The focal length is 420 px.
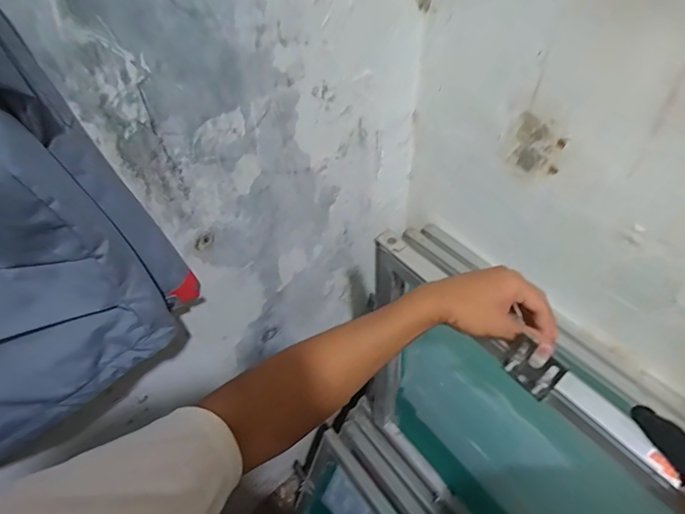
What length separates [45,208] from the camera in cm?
33.1

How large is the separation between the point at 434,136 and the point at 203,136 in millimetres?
406

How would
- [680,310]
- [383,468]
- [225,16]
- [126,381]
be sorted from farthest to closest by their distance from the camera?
[383,468] → [126,381] → [680,310] → [225,16]

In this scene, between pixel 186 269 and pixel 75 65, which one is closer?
pixel 75 65

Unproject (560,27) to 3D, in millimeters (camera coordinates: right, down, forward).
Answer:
(259, -274, 493)

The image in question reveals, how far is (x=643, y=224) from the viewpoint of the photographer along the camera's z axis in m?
0.516

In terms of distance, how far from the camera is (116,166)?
451 millimetres

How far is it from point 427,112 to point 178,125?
16.59 inches

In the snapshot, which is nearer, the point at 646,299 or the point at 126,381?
the point at 646,299

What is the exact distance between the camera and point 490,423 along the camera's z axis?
617mm

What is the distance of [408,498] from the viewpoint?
97.7 cm

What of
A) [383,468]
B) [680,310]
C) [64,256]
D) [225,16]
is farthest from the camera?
[383,468]

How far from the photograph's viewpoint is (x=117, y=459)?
0.292 m

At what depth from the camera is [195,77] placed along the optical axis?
1.482ft

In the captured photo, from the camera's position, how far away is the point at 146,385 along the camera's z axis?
665 millimetres

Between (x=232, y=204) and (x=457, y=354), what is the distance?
0.380 meters

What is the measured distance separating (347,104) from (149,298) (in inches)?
15.09

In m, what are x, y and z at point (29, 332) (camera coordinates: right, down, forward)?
(-0.298, 0.072, 0.394)

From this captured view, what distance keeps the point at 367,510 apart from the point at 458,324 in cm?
83.4

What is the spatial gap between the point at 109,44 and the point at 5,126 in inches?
5.00

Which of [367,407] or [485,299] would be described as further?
[367,407]

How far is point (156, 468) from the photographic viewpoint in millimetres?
287

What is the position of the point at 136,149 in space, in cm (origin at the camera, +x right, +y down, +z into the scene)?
(-22.4, -11.7, 45.1)
